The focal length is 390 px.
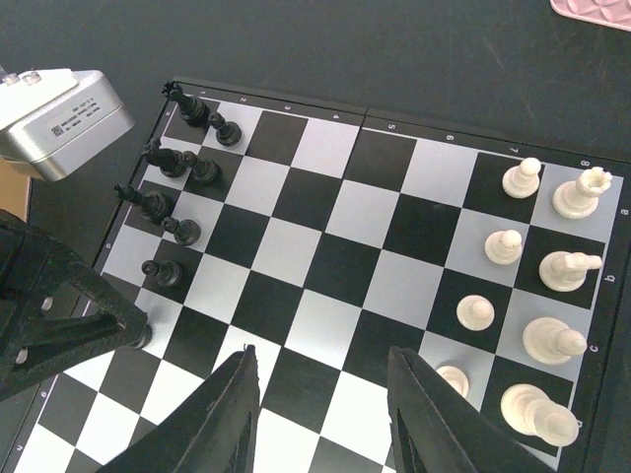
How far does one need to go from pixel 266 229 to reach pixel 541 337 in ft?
0.462

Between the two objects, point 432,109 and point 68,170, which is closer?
point 68,170

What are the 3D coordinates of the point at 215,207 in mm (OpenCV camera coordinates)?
(-57, -18, 228)

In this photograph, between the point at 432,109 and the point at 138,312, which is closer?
the point at 138,312

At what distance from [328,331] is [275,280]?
0.039 metres

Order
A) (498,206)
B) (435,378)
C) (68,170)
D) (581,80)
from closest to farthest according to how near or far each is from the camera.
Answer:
(435,378) → (68,170) → (498,206) → (581,80)

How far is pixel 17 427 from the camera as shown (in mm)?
243

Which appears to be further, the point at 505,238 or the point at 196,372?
the point at 196,372

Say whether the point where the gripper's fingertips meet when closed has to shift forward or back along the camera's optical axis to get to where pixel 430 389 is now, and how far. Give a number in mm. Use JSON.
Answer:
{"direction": "back", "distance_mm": 25}

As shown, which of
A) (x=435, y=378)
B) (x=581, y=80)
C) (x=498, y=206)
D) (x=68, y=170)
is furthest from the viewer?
(x=581, y=80)

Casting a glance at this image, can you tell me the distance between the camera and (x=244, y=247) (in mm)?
216

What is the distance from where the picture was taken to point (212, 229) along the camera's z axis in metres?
0.224

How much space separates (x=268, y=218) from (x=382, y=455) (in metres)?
0.130

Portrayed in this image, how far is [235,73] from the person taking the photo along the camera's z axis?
0.887ft

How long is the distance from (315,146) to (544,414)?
164 millimetres

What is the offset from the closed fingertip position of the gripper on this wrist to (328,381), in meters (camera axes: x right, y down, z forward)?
(0.006, 0.036, 0.090)

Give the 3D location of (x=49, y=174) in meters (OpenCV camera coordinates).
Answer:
(-0.097, -0.023, 0.142)

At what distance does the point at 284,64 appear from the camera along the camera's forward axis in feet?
0.856

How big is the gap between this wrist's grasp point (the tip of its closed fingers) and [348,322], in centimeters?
9.7

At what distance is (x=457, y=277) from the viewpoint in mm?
183

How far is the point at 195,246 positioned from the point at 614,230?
0.210 m

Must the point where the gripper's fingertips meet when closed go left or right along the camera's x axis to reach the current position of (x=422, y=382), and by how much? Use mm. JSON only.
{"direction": "right", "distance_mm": 18}

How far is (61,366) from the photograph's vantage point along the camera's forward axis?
16.1 centimetres

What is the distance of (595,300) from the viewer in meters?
0.166

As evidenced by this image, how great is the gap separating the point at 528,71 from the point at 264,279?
188 mm

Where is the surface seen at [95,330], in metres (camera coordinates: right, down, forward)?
(-0.106, 0.045, 0.187)

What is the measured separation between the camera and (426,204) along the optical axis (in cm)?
19.6
